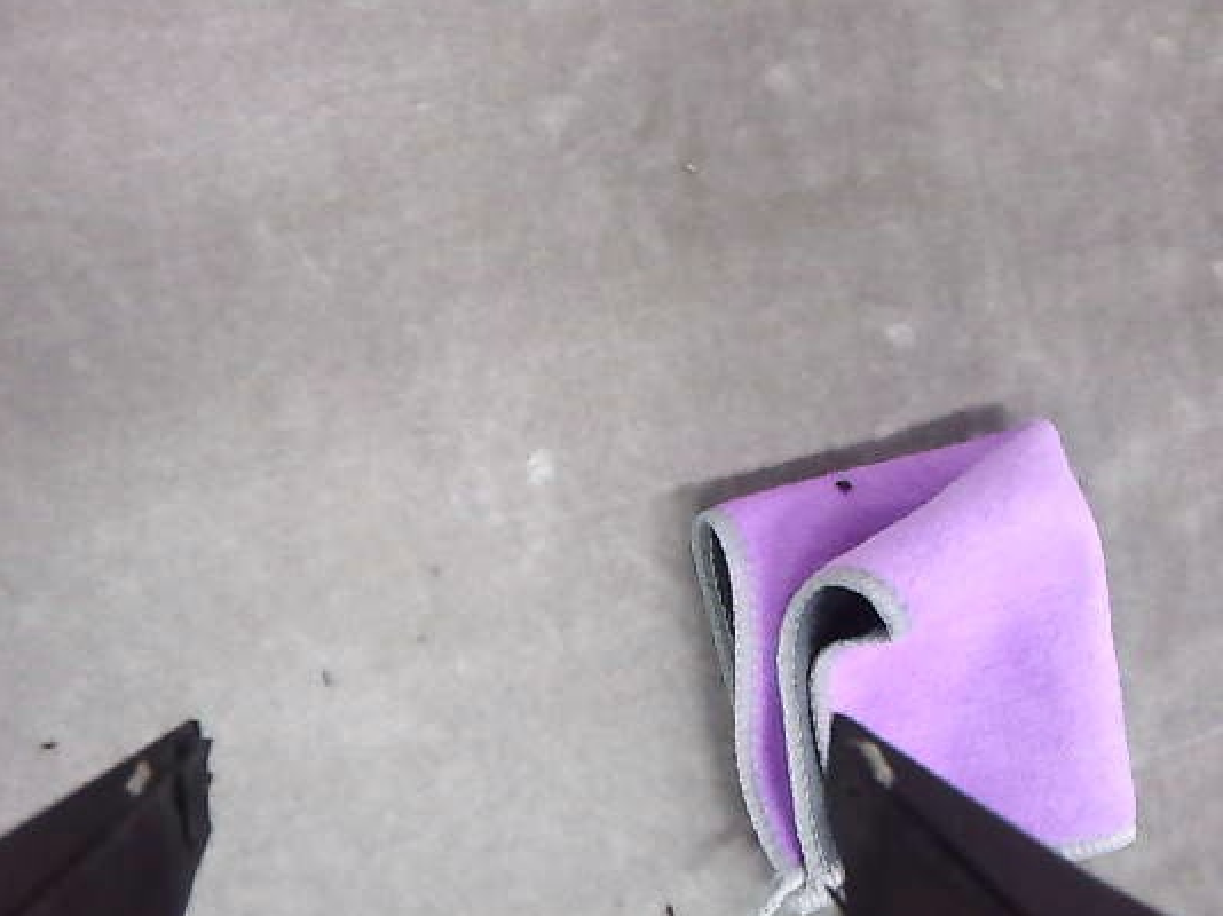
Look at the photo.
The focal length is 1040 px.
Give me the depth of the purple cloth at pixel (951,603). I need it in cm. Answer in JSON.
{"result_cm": 32.0}
